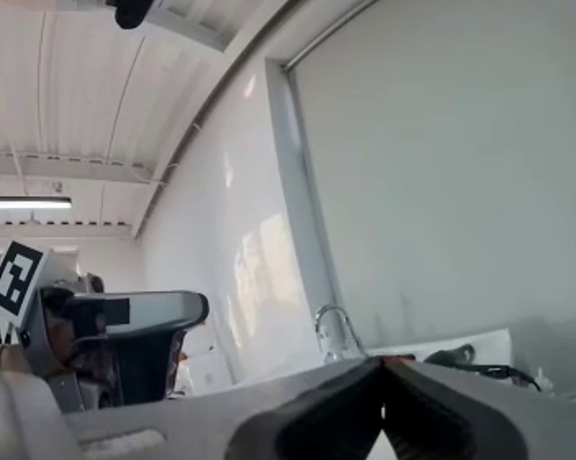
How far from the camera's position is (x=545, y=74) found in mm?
492

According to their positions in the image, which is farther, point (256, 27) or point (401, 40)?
point (256, 27)

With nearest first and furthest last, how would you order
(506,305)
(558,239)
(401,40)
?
(558,239) < (506,305) < (401,40)

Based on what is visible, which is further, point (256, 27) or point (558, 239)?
point (256, 27)

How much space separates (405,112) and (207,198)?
1542mm

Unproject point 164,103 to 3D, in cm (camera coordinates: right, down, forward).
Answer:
(-116.5, -110.5, 217.0)

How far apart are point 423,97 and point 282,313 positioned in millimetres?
1217

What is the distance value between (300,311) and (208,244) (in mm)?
1046

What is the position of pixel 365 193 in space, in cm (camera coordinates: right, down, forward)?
(34.4, -16.7, 107.8)

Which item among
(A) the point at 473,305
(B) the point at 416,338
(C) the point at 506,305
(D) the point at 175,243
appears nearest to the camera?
(C) the point at 506,305

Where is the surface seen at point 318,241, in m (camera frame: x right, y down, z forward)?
(0.150, 0.058, 1.265)

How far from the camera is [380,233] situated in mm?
1006

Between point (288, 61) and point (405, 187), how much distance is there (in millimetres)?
1276

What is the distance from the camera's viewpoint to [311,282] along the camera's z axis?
3.790 ft

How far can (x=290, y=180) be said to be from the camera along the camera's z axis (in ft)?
4.299

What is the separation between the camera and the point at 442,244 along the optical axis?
79.5 centimetres

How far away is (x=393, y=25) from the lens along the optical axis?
101.2cm

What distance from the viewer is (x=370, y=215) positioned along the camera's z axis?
105.1 centimetres

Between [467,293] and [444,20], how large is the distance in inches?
49.29

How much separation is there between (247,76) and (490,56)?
1.534 metres

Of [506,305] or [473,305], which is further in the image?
[473,305]

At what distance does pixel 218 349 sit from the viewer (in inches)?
69.67

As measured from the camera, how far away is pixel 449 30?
0.786m
